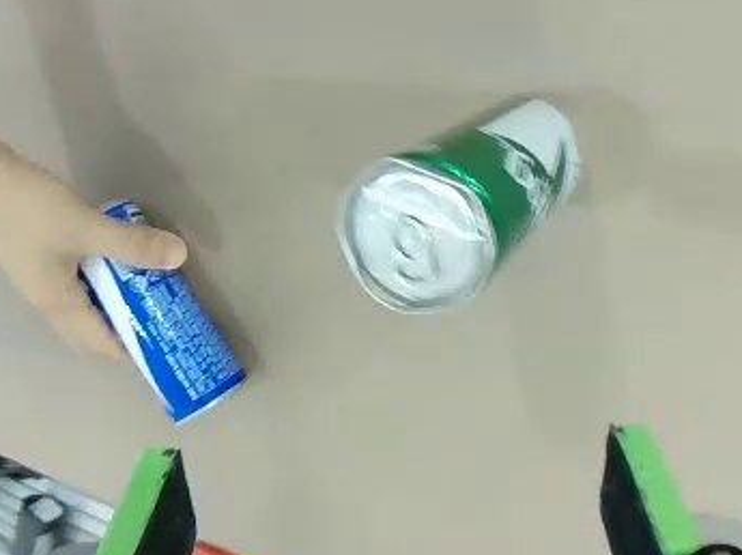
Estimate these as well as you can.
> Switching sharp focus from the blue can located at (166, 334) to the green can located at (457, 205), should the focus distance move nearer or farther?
nearer
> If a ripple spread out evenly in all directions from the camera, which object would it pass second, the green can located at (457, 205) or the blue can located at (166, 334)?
the blue can
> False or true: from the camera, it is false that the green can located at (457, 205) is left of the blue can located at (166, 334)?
true
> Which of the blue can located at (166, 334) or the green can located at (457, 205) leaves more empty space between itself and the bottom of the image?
the green can
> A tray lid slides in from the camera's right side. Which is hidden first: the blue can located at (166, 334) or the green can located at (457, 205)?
the green can
